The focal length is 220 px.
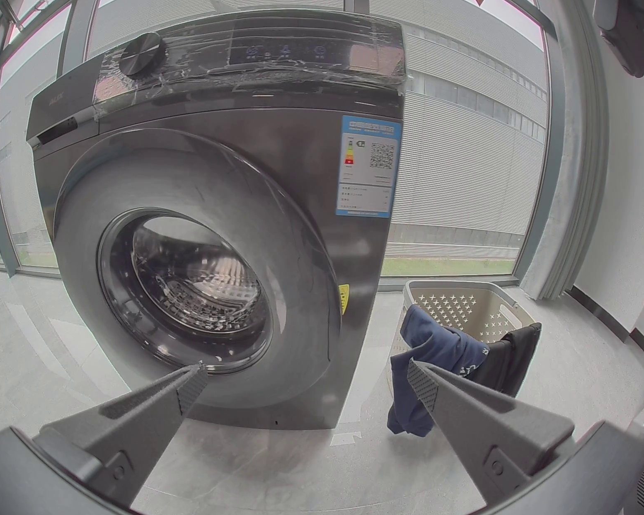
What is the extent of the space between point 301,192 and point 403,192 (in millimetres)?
982

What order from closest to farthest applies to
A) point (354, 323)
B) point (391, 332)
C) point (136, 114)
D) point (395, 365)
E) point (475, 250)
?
point (136, 114), point (354, 323), point (395, 365), point (391, 332), point (475, 250)

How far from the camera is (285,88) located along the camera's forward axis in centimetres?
18.1

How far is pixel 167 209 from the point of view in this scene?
206 mm

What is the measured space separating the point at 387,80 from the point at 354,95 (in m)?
0.037

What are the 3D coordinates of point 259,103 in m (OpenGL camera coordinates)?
(-0.061, 0.157, -0.185)

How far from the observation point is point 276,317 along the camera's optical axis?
0.273 metres

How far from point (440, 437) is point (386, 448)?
0.177 m

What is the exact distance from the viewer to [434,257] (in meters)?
1.266

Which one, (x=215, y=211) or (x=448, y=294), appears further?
(x=448, y=294)

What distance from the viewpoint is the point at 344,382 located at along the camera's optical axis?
39.9 centimetres

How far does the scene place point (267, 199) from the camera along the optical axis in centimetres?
19.1

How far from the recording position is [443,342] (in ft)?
1.301

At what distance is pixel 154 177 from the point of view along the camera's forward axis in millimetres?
180

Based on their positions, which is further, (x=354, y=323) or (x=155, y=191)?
(x=354, y=323)

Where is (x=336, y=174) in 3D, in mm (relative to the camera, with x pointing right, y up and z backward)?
(17, 91, -228)

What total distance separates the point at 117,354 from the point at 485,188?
1.719 meters

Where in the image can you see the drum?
(190,288)
